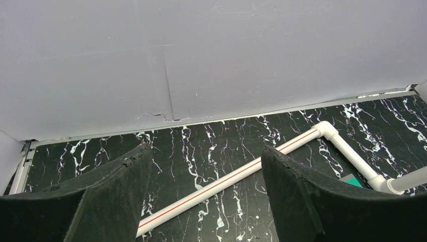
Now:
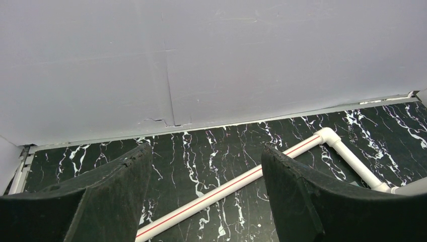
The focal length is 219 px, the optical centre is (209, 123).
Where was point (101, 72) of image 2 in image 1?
[100, 67]
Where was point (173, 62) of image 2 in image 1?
[172, 57]
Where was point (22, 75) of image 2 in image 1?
[22, 71]
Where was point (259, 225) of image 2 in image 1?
[257, 217]
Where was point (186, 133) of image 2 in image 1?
[185, 127]
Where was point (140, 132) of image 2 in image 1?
[139, 127]
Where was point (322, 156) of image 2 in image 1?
[320, 149]
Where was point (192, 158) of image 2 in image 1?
[191, 152]
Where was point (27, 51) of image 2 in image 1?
[27, 46]
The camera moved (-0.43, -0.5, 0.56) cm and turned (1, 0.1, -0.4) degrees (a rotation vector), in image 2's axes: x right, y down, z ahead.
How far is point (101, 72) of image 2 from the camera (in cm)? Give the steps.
Same point in image 1: (100, 67)
Lens distortion: small
Without the rotation = (100, 67) rotated by (-1, -0.1, 0.4) degrees = (100, 70)
Parallax in y = 70 - 72 = -2 px, too small to triangulate
Estimated depth ~ 42.0 cm
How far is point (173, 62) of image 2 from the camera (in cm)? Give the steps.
Same point in image 1: (172, 57)
Lens distortion: small
Without the rotation = (172, 57) rotated by (-1, -0.1, 0.4) degrees = (172, 61)
Parallax in x = 172 - 173 = -1 px, too small to triangulate
Estimated depth ~ 43.0 cm
